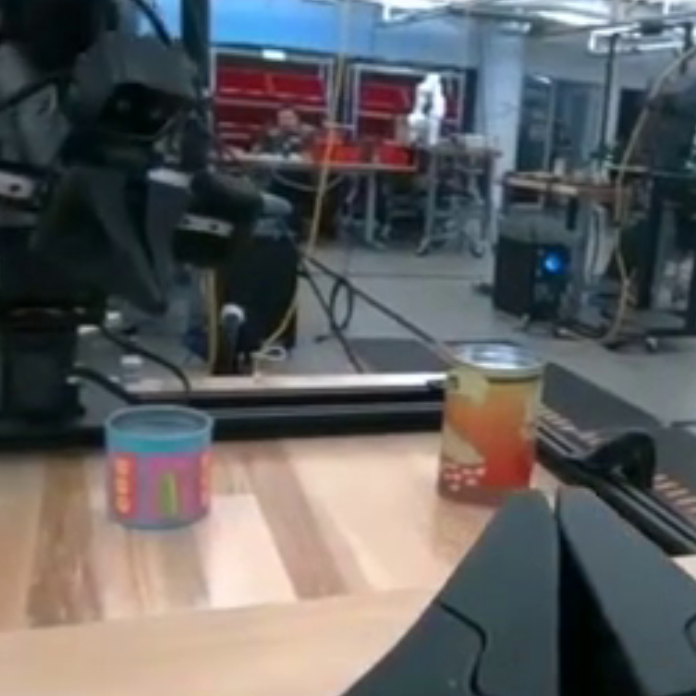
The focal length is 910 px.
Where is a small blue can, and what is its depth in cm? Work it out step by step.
Location: (156, 464)
Edges: (109, 467), (209, 467)
Size in the image = 209 − 109 = 100 px
Real size ≈ 5.9 cm
Depth = focal length × real size / size in the image = 910 × 5.9 / 100 = 53.7 cm
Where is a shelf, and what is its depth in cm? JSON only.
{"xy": [359, 630], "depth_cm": 36.9}
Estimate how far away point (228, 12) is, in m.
4.696
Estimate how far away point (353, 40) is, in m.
4.936
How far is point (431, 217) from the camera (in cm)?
487.5
